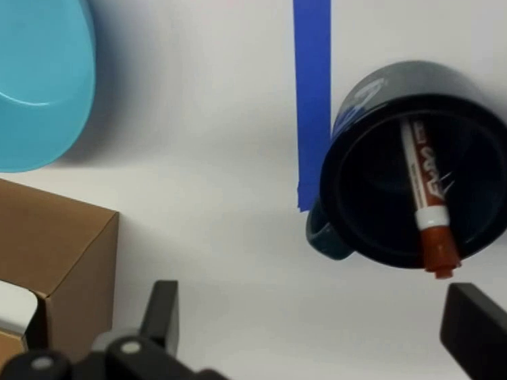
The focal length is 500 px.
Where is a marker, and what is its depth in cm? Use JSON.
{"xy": [430, 176], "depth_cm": 28.2}
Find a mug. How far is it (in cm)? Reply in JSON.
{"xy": [370, 176], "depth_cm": 34.9}
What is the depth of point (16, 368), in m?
0.105
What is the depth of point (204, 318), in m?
0.485
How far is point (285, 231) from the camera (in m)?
0.409
